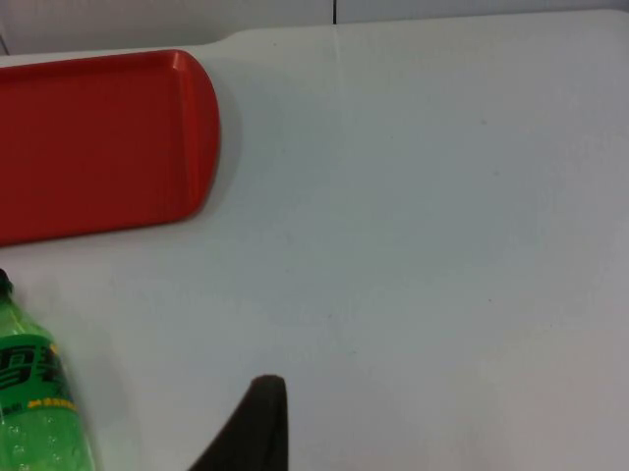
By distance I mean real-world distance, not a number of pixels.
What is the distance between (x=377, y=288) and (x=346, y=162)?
0.152m

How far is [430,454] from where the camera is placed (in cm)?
39.3

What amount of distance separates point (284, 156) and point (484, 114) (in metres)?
0.211

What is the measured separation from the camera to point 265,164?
0.575 m

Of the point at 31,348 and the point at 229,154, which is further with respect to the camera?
the point at 229,154

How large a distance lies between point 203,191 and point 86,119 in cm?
18.1

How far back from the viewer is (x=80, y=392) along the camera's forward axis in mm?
426

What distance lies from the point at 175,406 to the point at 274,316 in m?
0.099

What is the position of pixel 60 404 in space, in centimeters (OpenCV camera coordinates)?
(-15.6, 9.4, 37.4)

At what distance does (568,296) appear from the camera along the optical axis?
47.0 cm

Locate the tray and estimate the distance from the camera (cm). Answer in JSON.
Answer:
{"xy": [97, 136], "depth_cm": 60.1}

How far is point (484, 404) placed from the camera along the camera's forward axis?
41.4cm

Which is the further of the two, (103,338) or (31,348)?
(103,338)

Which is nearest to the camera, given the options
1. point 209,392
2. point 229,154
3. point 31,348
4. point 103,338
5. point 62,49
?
point 31,348

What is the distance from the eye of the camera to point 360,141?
0.593 metres

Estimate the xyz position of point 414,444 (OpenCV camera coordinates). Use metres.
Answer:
(0.067, 0.127, 0.398)

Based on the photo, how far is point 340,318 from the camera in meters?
0.461

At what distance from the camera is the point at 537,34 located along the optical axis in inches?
27.96
